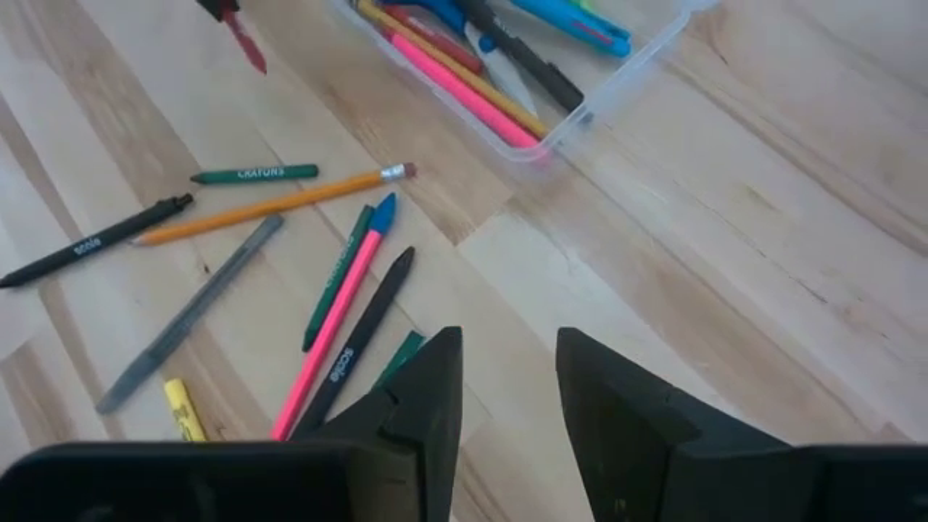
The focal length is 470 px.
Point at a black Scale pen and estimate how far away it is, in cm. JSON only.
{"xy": [168, 208], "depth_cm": 29.8}
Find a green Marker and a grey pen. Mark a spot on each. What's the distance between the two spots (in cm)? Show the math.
Green Marker: pixel (279, 173), depth ≈ 29.1 cm
Grey pen: pixel (171, 335), depth ≈ 27.7 cm
Difference in the image plane ≈ 11.5 cm
Depth difference = 29.1 - 27.7 = 1.4 cm
Distance = √(difference in the image plane² + depth difference²) = √(11.5² + 1.4²) = 11.6 cm
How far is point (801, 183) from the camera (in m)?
0.236
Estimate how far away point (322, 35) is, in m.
0.317
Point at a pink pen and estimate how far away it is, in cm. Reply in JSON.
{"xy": [382, 222], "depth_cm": 26.5}
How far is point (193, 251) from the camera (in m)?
0.291
